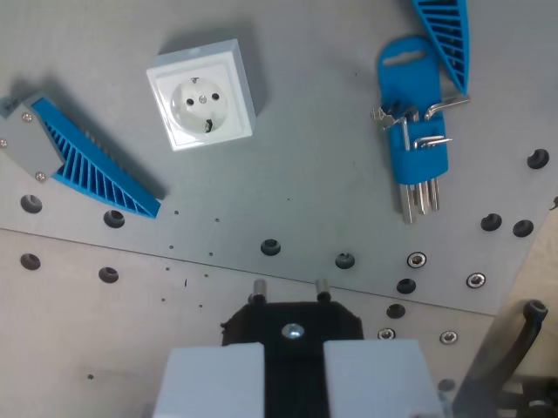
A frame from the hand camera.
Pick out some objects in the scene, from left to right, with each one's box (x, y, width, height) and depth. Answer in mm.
white power socket: [146, 39, 110, 112], 380 mm
blue hex key set: [372, 0, 98, 224], 407 mm

